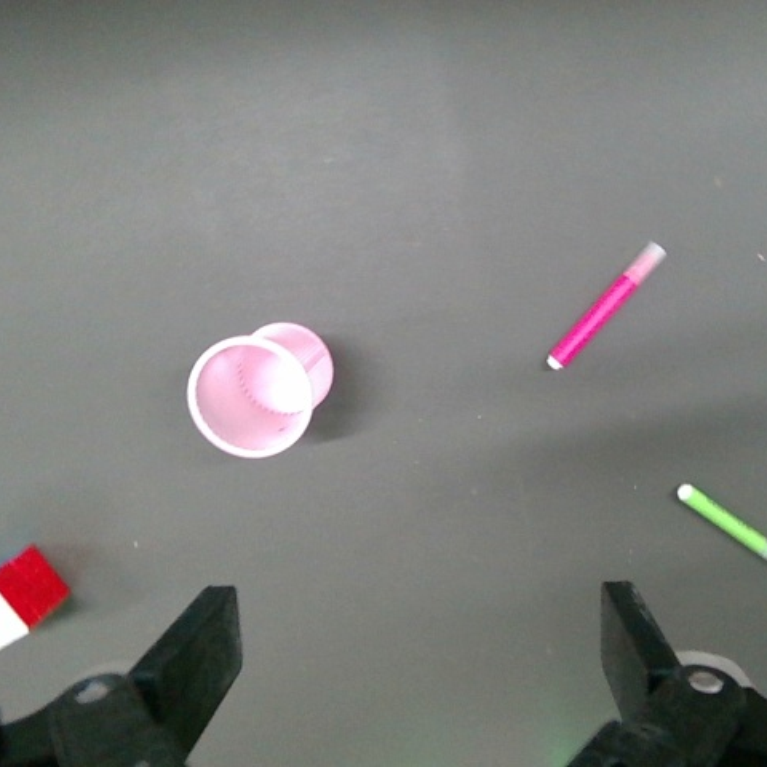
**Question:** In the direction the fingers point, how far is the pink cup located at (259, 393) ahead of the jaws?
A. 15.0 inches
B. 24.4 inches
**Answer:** A

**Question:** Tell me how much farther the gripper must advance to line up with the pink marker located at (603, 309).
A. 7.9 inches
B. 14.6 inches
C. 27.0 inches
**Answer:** B

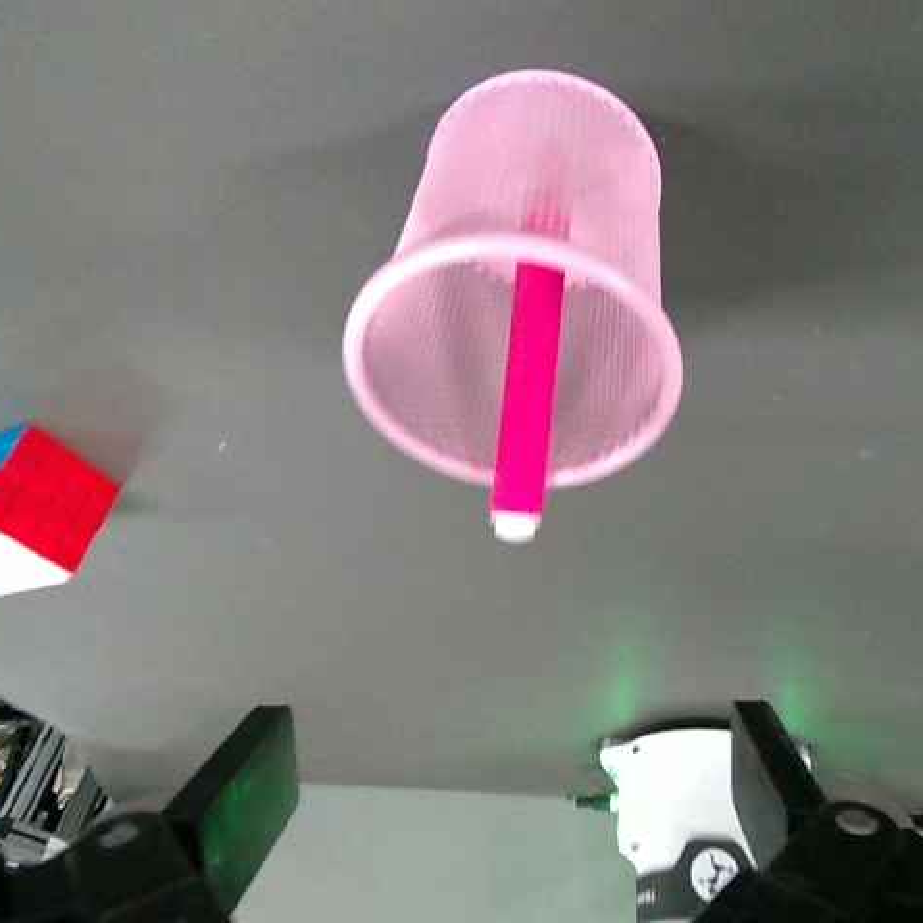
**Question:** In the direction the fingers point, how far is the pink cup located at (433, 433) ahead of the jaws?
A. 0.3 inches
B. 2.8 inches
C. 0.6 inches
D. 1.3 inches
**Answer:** B

